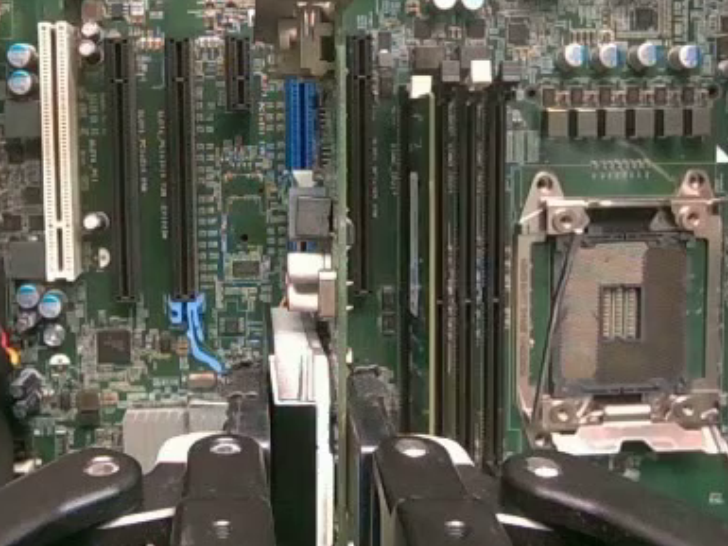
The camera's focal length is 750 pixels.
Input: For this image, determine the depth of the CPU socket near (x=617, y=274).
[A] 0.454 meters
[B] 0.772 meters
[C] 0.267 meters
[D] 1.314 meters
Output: C
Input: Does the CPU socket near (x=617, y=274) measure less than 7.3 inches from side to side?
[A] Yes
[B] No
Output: A
